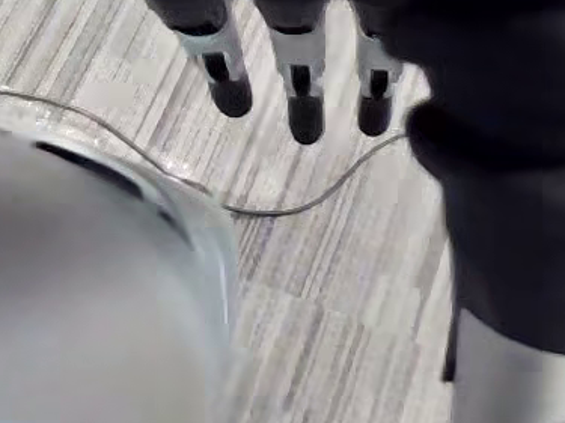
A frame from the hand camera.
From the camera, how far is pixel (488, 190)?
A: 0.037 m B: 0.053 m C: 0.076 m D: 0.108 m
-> C
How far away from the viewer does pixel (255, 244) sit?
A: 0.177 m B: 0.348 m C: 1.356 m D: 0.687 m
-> D
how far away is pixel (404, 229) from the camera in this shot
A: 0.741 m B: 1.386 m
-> A
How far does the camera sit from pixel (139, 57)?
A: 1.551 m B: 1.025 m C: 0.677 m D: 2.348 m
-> C
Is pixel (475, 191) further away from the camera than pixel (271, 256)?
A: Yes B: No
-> B
